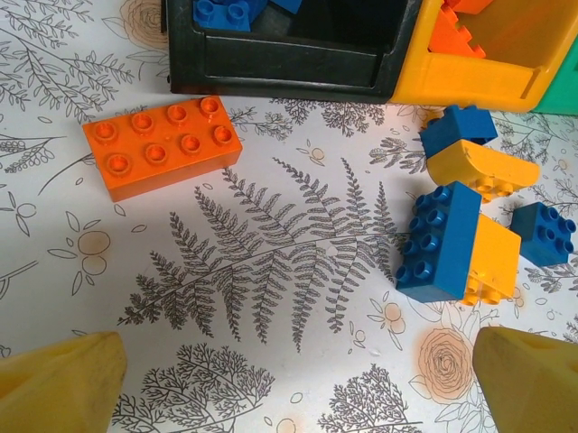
Moving the orange bin at pixel column 526, row 36 toward the red-orange lego at pixel column 147, row 151: is that a move to the left or to the right in this view?
Left
In this wrist-camera shot, is the red-orange lego at pixel column 147, row 151 to the right or the left of the blue lego at pixel column 432, row 274?
Left
For grasp planning: is the width of the blue lego at pixel column 432, row 274 more than 3 inches? (Y/N)
N
